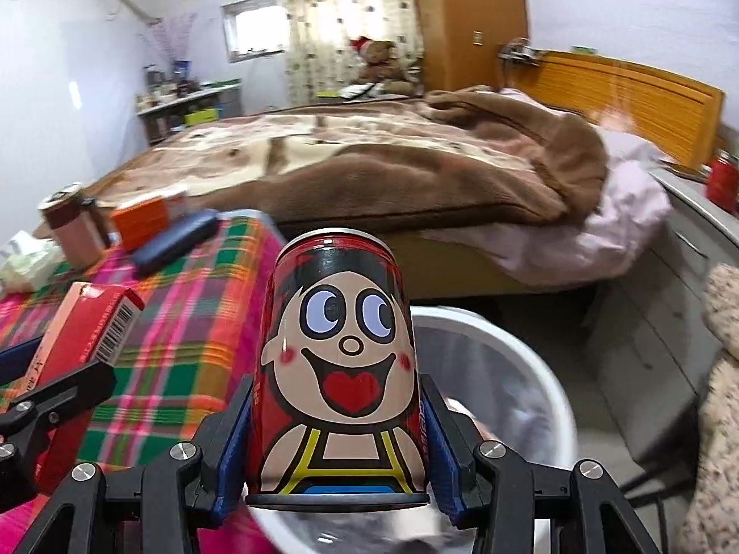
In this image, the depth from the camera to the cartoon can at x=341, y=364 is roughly 9.0 cm.
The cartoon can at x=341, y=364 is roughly 4.5 cm across.
